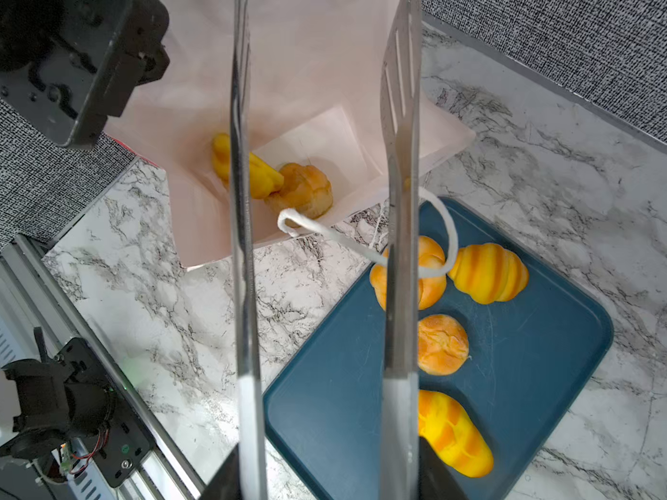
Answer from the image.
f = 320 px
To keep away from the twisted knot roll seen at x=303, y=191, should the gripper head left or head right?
right
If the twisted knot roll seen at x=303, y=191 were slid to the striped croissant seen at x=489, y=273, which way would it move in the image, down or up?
down
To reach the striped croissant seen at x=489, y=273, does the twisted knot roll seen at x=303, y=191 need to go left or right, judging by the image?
right
